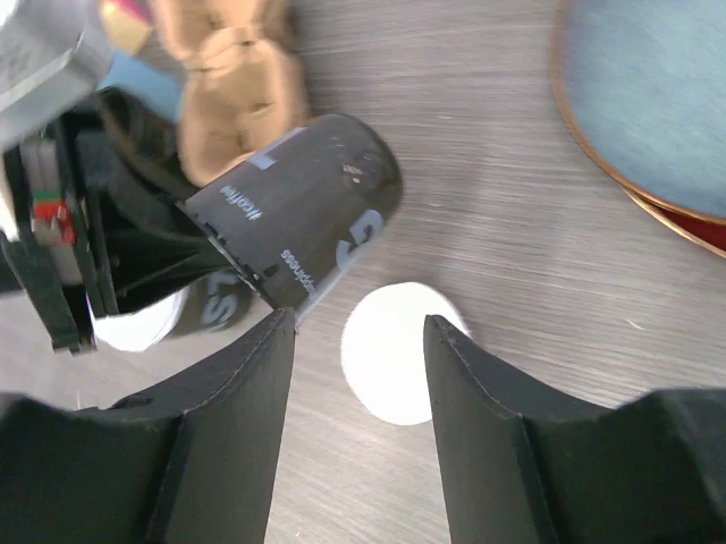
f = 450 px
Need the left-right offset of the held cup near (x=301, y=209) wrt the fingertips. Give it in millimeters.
Best guess: 24 mm left.
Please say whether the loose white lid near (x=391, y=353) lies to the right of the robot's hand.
Yep.
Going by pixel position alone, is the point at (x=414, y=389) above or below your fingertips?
In the frame, the point at (x=414, y=389) is below the fingertips.
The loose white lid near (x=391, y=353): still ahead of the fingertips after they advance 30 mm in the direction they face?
Yep.
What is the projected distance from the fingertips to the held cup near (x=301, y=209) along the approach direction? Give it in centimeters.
About 6 cm.
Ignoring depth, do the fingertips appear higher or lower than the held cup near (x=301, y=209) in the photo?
The fingertips are lower in the photo.
